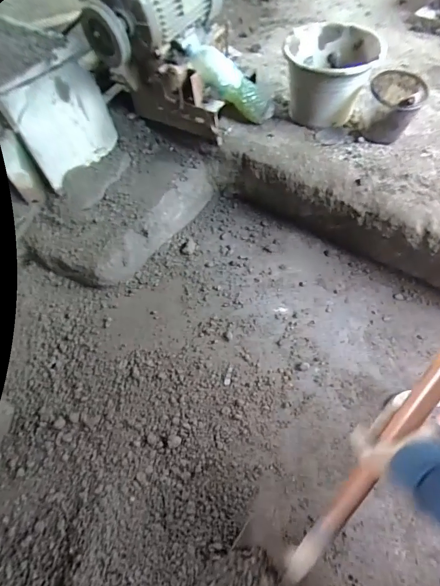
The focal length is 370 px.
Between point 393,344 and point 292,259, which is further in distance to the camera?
point 292,259

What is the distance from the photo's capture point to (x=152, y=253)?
43.53 inches

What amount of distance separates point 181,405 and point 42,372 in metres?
0.376

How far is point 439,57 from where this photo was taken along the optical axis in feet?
3.987

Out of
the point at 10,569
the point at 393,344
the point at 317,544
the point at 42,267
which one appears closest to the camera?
the point at 317,544

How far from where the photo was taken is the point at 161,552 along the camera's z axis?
72.4cm

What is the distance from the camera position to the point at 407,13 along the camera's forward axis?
1.329 meters

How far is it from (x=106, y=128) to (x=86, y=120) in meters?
0.082

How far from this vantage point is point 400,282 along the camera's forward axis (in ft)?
3.333

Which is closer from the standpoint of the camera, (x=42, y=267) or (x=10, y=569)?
(x=10, y=569)

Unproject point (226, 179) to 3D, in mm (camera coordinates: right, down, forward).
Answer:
(19, -351, 1137)

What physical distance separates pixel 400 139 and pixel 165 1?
0.700m

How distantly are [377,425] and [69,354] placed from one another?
76.9 cm

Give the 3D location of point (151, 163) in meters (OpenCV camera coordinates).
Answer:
(-0.211, -0.401, 1.131)

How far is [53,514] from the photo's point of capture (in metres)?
0.791

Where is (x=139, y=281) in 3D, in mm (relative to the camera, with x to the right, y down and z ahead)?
(-238, -33, 1081)

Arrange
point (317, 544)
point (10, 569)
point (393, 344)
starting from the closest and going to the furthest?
point (317, 544) → point (10, 569) → point (393, 344)

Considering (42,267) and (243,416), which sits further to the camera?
(42,267)

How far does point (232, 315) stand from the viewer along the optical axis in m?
1.014

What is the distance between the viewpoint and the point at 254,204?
1.149 meters

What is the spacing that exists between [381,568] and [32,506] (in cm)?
75.7

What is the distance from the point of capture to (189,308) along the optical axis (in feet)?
3.375

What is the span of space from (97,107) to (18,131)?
0.272 m
